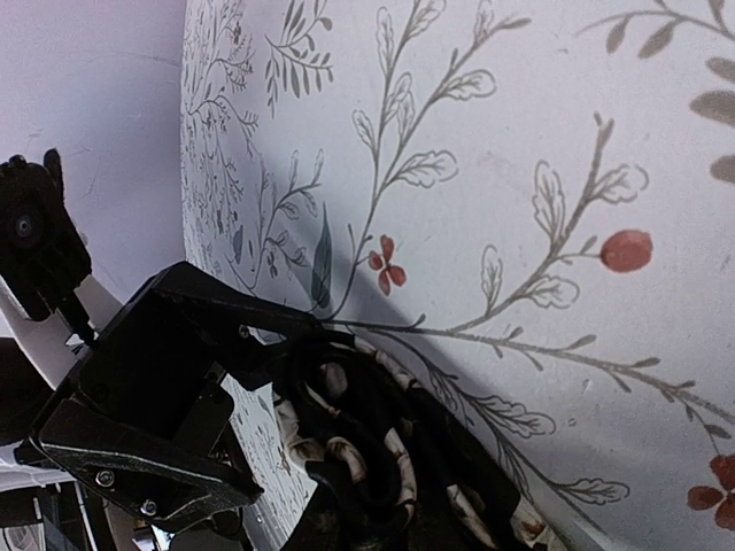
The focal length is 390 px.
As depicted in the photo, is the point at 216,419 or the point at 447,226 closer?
the point at 447,226

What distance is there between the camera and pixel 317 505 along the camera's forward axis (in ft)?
0.22

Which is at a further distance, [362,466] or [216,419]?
[216,419]

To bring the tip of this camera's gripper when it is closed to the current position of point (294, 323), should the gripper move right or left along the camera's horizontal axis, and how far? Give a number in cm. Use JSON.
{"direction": "left", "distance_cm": 2.5}

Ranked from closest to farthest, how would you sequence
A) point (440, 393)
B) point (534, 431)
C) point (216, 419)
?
point (534, 431)
point (440, 393)
point (216, 419)

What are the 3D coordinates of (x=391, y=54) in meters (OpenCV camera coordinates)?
(0.005, -0.049, 0.078)

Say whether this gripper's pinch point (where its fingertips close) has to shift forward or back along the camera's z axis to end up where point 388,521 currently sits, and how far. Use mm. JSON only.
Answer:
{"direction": "back", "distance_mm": 30}

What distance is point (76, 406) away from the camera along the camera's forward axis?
99 millimetres

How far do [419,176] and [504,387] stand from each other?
0.04m

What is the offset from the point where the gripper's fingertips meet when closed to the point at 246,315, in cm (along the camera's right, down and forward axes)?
(-4.3, -3.8, 3.4)

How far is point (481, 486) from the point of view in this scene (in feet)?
0.22

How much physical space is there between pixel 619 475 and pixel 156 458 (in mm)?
106

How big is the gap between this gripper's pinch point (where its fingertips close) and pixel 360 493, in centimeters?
2.2

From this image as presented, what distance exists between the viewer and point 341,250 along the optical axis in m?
0.11

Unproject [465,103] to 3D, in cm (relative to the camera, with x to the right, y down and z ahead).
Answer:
(1.7, -3.0, 6.4)

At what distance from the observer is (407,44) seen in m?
0.07

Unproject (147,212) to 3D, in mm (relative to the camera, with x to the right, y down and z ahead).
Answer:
(-312, -84, 486)

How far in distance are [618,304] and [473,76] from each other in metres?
0.04

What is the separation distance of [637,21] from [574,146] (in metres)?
0.02

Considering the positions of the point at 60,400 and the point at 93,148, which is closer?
the point at 60,400

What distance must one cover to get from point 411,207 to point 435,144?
15 mm

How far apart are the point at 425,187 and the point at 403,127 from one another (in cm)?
1.5

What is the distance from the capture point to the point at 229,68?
19.4 cm

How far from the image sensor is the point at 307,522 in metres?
0.06

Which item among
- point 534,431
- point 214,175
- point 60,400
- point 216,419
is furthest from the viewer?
point 214,175

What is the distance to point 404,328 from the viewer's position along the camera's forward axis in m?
0.09

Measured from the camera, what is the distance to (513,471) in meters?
0.07
